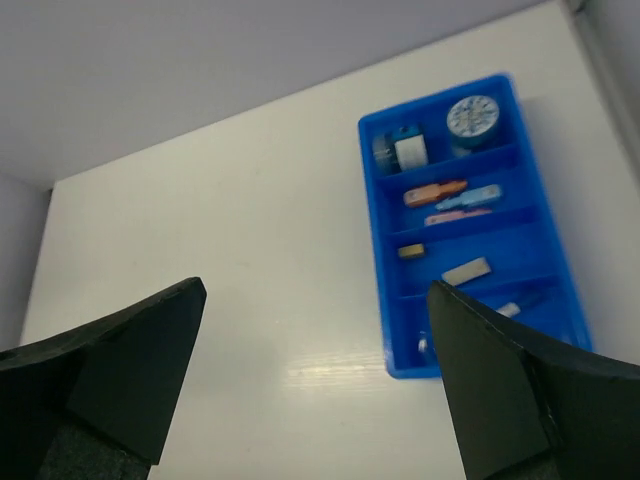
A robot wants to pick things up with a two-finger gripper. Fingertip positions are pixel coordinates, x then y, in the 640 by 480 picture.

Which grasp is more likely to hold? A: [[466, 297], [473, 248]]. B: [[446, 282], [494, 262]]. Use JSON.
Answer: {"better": "B", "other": "blocked"}

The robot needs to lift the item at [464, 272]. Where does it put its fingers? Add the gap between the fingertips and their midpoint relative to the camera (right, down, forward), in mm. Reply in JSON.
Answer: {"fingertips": [[449, 288], [491, 254]], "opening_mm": 69, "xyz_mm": [182, 45, 503]}

